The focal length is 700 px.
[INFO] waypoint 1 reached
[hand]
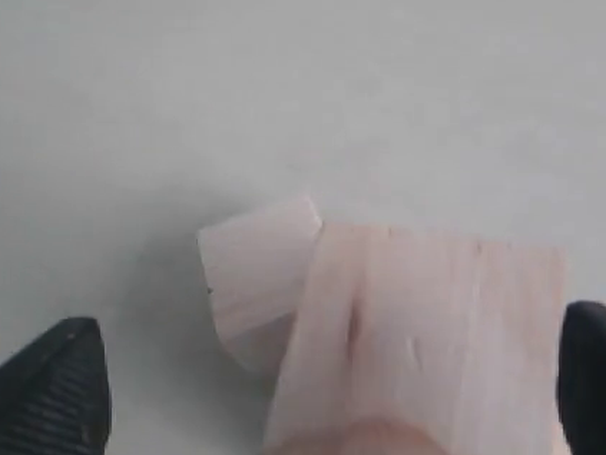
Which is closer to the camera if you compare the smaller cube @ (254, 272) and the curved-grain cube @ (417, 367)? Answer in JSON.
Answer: {"answer": "curved-grain cube"}
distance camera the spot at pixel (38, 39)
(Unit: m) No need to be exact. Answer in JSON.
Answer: {"answer_m": 0.44}
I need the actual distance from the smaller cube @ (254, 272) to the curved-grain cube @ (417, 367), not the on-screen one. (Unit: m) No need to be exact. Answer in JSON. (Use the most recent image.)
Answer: {"answer_m": 0.13}
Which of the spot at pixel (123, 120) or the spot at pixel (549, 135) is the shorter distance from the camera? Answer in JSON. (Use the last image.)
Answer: {"answer": "spot at pixel (549, 135)"}
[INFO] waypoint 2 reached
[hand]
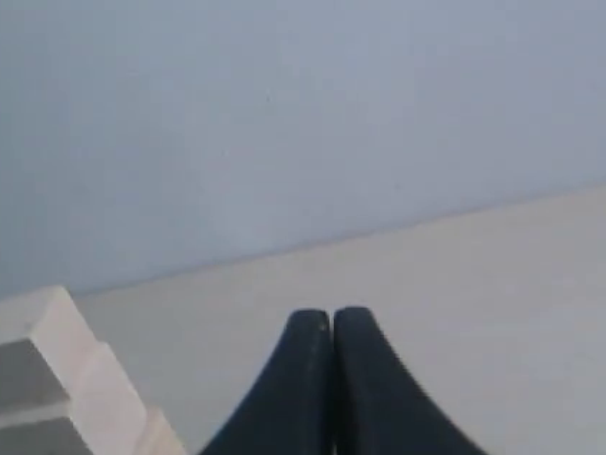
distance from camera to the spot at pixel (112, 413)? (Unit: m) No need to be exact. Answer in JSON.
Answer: {"answer_m": 0.36}
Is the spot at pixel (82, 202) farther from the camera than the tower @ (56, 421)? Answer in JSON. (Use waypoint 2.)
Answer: {"answer": true}
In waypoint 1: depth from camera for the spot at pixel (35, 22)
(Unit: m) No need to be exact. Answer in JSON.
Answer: {"answer_m": 0.44}
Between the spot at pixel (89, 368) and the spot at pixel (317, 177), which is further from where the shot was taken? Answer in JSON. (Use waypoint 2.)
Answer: {"answer": "spot at pixel (317, 177)"}
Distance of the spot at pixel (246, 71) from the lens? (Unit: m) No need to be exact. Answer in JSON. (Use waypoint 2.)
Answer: {"answer_m": 0.65}
